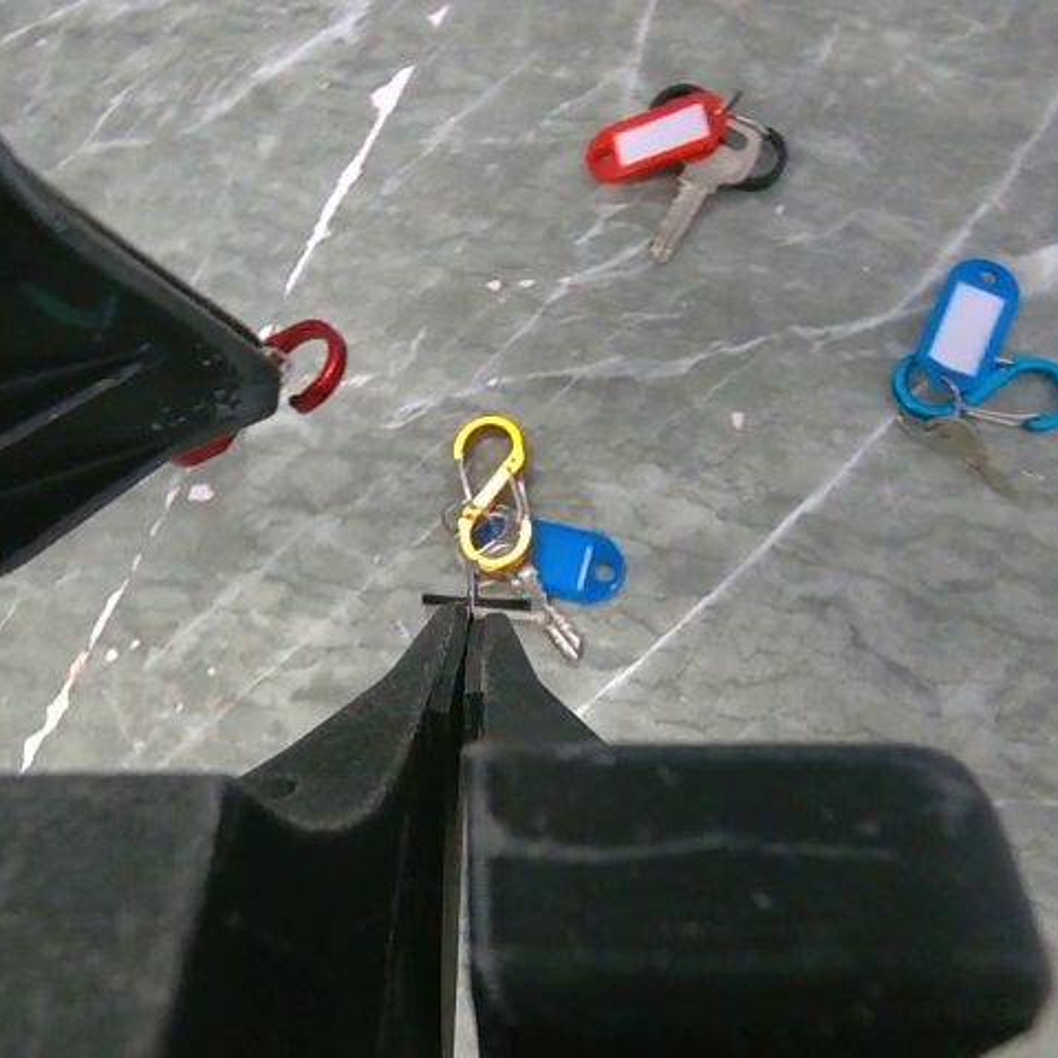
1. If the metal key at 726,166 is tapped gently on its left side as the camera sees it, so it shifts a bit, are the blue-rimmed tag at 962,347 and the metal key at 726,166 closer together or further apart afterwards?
closer together
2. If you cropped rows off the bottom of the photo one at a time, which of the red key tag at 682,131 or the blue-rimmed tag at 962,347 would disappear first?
the blue-rimmed tag
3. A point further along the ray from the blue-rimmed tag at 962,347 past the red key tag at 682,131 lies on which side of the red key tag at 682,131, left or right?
left
